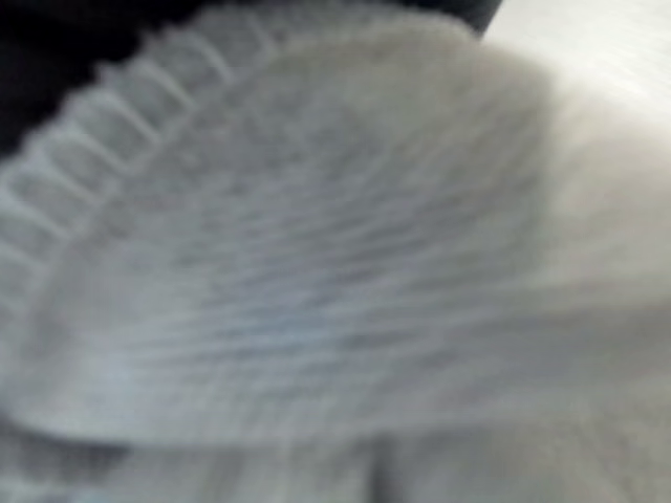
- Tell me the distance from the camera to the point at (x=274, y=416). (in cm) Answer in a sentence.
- It's 11.2 centimetres away.
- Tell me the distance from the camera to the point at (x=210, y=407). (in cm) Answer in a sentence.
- It's 11.0 centimetres away.
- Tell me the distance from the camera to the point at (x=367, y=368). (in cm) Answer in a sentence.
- It's 11.6 centimetres away.
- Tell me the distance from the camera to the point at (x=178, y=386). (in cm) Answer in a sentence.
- It's 11.5 centimetres away.
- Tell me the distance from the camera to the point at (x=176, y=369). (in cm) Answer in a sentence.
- It's 11.8 centimetres away.
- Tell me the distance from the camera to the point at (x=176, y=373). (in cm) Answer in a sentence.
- It's 11.7 centimetres away.
